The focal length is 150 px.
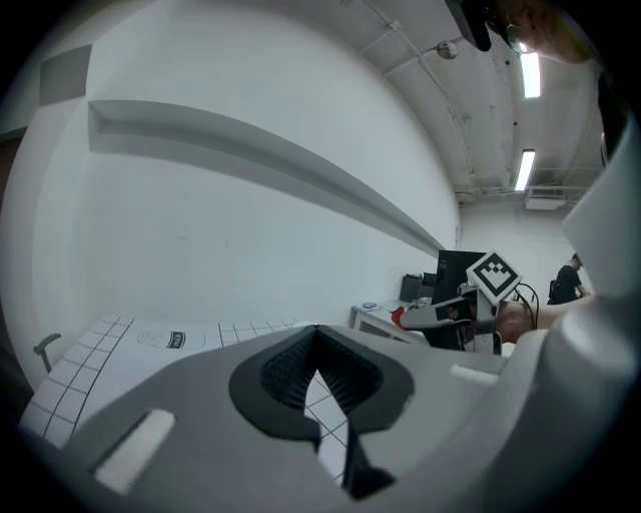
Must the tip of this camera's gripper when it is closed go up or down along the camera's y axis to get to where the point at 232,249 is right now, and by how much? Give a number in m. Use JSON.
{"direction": "up", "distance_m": 0.072}

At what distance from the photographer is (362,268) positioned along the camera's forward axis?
99.8 cm

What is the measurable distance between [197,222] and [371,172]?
2.905 ft

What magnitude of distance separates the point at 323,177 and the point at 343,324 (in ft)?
2.954

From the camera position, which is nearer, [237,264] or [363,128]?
[237,264]

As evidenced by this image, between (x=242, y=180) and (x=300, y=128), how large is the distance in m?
0.326

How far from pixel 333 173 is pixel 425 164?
150.5 cm

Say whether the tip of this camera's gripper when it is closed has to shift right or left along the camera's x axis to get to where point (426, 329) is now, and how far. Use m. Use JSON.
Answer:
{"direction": "right", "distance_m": 0.154}

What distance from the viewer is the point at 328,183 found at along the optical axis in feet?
2.618

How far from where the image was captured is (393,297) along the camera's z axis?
4.235 feet

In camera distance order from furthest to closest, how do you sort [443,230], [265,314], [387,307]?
[443,230] → [387,307] → [265,314]

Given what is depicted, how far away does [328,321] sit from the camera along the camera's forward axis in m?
0.860

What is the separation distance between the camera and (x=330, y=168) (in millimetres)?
661

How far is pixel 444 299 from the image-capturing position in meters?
0.842

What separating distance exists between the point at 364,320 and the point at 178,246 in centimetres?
104.4

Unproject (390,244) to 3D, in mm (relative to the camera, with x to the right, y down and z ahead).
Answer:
(600, -81, 1194)

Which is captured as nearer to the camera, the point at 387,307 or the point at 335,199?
the point at 335,199

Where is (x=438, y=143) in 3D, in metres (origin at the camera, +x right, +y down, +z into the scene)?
(1.958, -1.817, 1.749)

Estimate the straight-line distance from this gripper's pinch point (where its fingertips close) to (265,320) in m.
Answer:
0.566

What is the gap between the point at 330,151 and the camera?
23.95 inches

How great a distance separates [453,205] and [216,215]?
12.768 ft

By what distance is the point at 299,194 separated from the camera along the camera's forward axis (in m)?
0.710

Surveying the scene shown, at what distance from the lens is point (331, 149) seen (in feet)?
2.006

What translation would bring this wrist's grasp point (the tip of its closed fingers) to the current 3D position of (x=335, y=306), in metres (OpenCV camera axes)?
(0.092, 0.258, 0.772)

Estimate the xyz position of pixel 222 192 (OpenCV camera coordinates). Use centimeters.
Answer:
(-37.9, -24.5, 51.7)

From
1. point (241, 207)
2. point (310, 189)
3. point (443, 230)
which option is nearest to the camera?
point (241, 207)

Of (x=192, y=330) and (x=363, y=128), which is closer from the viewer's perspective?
(x=192, y=330)
